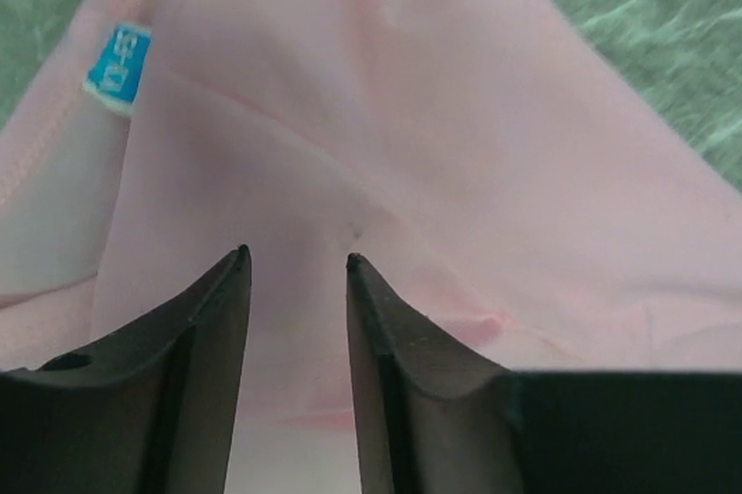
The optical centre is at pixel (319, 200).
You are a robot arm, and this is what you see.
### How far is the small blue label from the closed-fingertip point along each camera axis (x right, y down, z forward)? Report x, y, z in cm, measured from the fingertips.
[-5.3, -5.3, 0.9]

